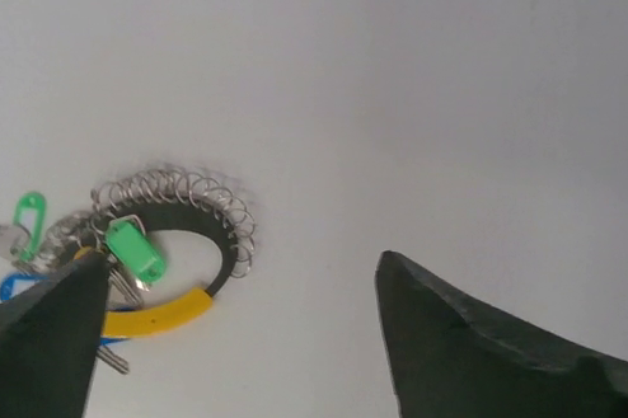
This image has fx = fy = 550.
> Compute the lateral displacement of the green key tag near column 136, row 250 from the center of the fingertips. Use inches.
2.9 to the left
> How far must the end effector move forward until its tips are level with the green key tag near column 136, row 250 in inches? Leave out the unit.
5.0
